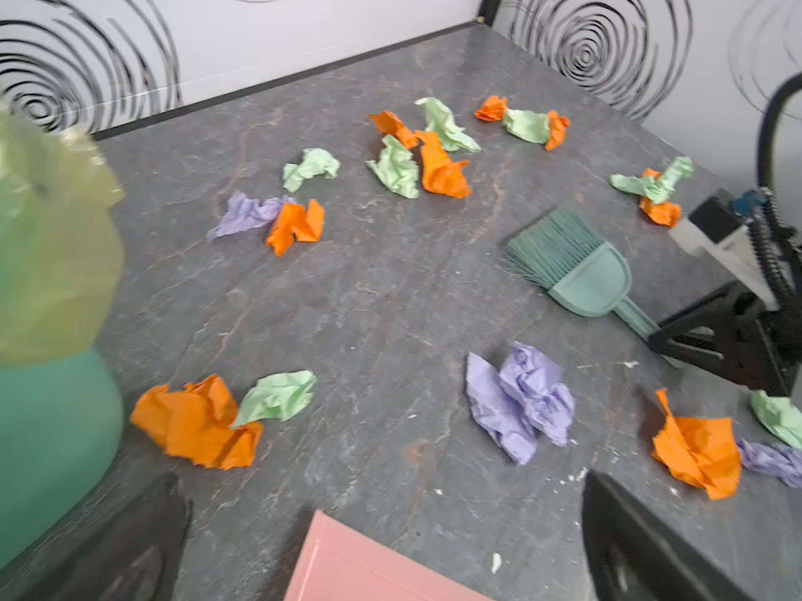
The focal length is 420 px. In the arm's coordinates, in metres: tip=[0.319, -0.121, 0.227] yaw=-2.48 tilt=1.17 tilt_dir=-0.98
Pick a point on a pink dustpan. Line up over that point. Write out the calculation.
Pink dustpan: at (354, 580)
Going straight down, the gripper lands at: (323, 582)
Error right in the picture ≈ 0.020 m
Error up in the picture ≈ 0.001 m
Picture right, in the arm's axes = (cos(yaw), sin(yaw)) = (cos(-2.48), sin(-2.48)) = (-0.789, -0.614)
Picture up, in the arm's axes = (-sin(yaw), cos(yaw)) = (0.614, -0.789)
Move = error right × picture right + error up × picture up = 0.020 × (-0.789, -0.614) + 0.001 × (0.614, -0.789) = (-0.015, -0.013) m
New position = tip + move = (0.319, -0.121) + (-0.015, -0.013) = (0.304, -0.134) m
Length of the move = √((-0.015)² + (-0.013)²) = 0.01985 m
Already lined up (within 0.02 m)? 0.01985 < 0.02, so yes
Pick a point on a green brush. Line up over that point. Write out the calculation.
Green brush: at (558, 255)
Going straight down, the gripper lands at: (323, 582)
Error right in the picture ≈ 0.242 m
Error up in the picture ≈ 0.278 m
Picture right, in the arm's axes = (cos(yaw), sin(yaw)) = (cos(-2.48), sin(-2.48)) = (-0.789, -0.614)
Picture up, in the arm's axes = (-sin(yaw), cos(yaw)) = (0.614, -0.789)
Move = error right × picture right + error up × picture up = 0.242 × (-0.789, -0.614) + 0.278 × (0.614, -0.789) = (-0.020, -0.368) m
New position = tip + move = (0.319, -0.121) + (-0.020, -0.368) = (0.299, -0.489) m
Length of the move = √((-0.020)² + (-0.368)²) = 0.369 m
Already lined up (within 0.02 m)? 0.369 ≥ 0.02, so no
